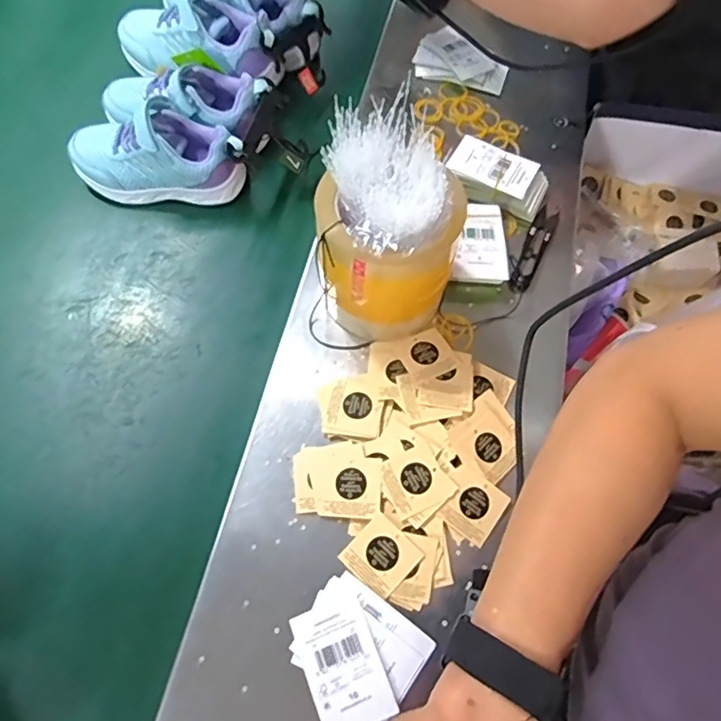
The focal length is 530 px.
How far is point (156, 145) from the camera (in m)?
0.480
